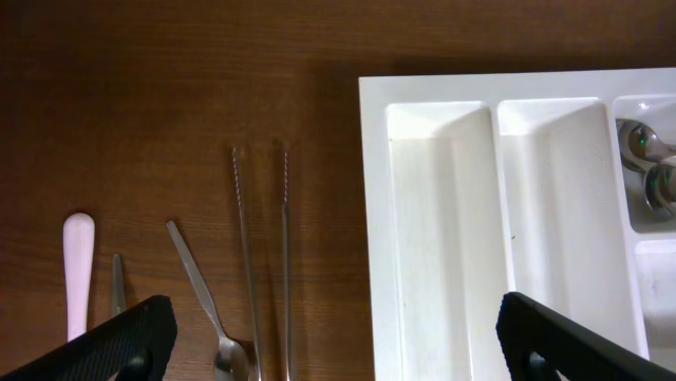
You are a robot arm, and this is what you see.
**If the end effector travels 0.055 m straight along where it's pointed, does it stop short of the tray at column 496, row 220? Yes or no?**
Yes.

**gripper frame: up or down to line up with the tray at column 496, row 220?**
down

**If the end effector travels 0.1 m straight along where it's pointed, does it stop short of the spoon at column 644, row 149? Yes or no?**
Yes.

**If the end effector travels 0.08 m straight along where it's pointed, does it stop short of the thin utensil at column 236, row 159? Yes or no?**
Yes.

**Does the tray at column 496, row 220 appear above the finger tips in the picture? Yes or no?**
Yes.

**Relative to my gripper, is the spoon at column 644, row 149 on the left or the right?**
right

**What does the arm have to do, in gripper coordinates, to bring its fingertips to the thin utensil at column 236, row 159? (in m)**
0.083 left, 0.026 down and 0.189 forward

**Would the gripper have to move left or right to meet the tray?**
right

